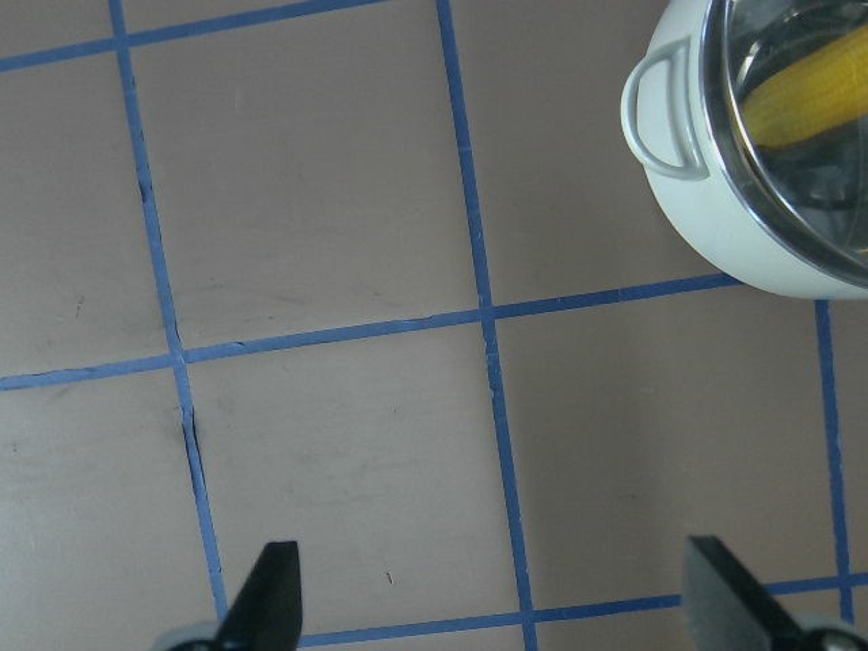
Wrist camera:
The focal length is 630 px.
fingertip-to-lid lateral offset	Right by 19.7 centimeters.
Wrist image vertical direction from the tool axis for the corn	Up.
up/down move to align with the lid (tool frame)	Up by 19.4 centimeters.
